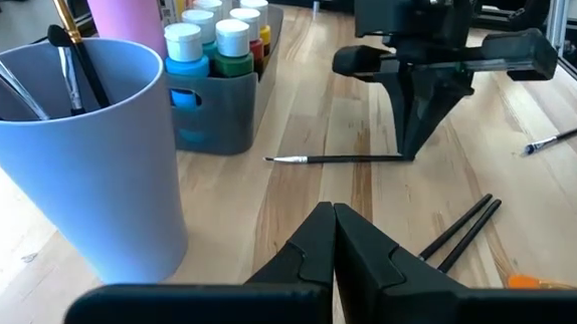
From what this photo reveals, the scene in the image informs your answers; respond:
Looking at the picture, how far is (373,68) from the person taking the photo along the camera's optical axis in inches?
13.06

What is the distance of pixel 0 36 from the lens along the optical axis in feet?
8.780

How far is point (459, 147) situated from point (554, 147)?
110mm

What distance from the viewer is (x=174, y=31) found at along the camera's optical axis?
25.4 centimetres

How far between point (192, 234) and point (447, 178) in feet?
0.743

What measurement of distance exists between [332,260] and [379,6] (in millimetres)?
227

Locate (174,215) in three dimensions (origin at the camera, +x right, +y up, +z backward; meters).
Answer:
(-0.067, -0.031, -0.194)

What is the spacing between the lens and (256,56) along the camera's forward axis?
307 millimetres

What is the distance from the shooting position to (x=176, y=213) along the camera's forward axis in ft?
0.639

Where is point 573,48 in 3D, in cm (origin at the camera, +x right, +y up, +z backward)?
(55.9, 22.3, -61.0)

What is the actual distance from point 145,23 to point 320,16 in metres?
0.447

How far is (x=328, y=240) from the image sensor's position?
3.00 inches

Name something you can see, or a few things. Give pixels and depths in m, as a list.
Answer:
- thin dark paintbrush (336,159): 0.303 m
- purple cup (79,154): 0.125 m

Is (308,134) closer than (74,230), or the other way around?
(74,230)

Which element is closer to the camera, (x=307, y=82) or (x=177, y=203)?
(x=177, y=203)

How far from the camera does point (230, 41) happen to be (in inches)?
10.43

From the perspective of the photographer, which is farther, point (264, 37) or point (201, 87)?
point (264, 37)

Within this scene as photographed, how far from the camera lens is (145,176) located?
0.498 feet
